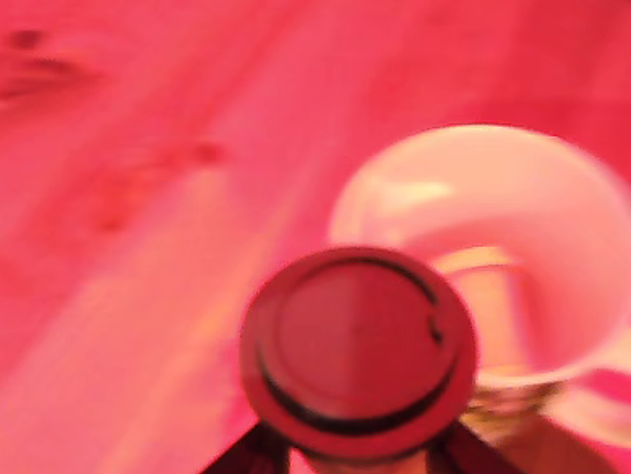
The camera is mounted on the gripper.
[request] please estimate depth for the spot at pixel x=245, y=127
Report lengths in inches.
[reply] ~12.7 inches
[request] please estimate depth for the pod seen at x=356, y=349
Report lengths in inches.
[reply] ~3.7 inches
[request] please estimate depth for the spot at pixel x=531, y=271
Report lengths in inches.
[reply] ~9.3 inches
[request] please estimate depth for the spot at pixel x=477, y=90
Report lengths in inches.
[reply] ~13.4 inches
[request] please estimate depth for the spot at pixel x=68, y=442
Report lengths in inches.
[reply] ~9.6 inches
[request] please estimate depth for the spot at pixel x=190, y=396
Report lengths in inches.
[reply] ~10.0 inches
